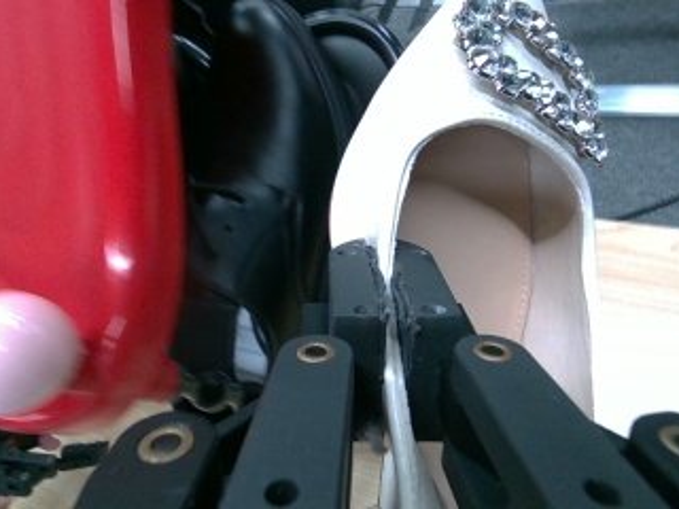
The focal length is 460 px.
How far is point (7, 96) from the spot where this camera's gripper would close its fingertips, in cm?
16.1

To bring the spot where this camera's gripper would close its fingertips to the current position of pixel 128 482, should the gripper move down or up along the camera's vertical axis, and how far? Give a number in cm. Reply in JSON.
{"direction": "down", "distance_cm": 1.9}

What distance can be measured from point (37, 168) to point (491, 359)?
17.5cm

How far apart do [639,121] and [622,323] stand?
966mm

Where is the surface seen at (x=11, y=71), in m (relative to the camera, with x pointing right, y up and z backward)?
(-0.121, 0.068, -0.168)

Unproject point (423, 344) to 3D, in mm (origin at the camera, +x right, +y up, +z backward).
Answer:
(14, -16, -80)

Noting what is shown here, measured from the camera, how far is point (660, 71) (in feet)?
3.722

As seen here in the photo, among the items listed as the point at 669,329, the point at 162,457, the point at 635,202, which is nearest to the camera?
the point at 162,457

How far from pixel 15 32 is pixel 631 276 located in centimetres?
42.9

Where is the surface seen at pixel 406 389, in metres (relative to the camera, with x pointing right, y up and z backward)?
(0.012, -0.024, -0.083)

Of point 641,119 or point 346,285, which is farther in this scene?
point 641,119

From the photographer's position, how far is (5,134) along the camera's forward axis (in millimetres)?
176

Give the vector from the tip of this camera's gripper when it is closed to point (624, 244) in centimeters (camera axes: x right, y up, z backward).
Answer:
(23.5, 1.5, -28.0)

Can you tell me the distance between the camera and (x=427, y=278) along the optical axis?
92 millimetres

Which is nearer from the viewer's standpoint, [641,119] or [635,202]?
[635,202]

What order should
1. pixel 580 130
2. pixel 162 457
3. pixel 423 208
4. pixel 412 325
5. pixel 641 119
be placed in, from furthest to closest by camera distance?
pixel 641 119
pixel 423 208
pixel 580 130
pixel 412 325
pixel 162 457

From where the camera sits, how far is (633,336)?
0.363m

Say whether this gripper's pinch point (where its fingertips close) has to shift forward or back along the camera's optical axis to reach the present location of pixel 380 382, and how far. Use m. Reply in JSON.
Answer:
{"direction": "back", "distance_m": 0.030}

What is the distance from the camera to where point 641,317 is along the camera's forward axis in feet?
1.199

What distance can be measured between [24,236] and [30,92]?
55 millimetres

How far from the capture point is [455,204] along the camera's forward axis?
162 mm

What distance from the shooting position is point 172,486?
50 mm

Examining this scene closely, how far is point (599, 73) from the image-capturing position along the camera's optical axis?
119.7 cm

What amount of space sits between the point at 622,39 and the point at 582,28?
0.111m

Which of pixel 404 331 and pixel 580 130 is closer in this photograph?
pixel 404 331

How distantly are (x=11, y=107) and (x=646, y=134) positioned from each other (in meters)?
1.272

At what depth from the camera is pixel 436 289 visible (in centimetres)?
8.9
